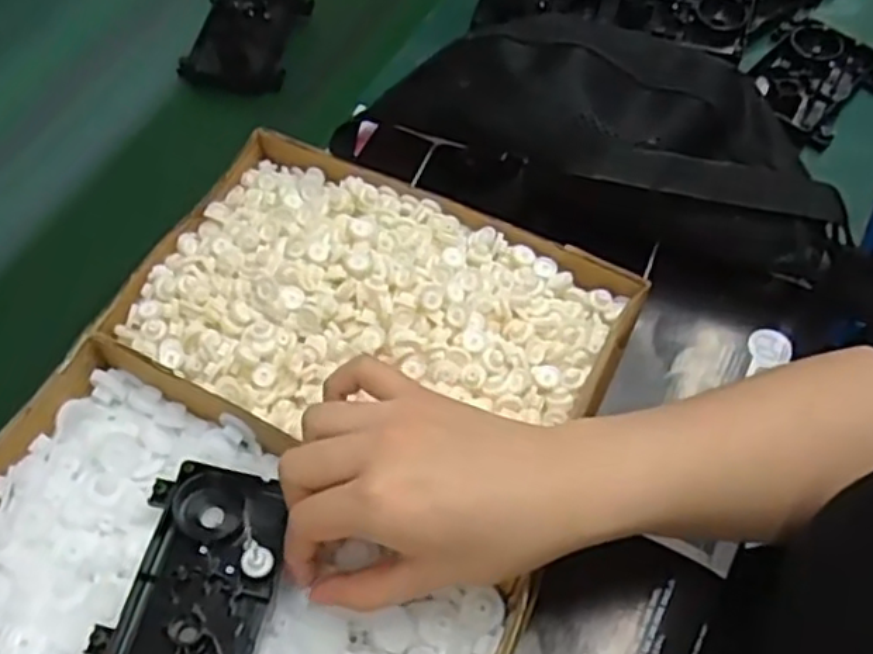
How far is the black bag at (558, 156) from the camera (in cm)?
52.8
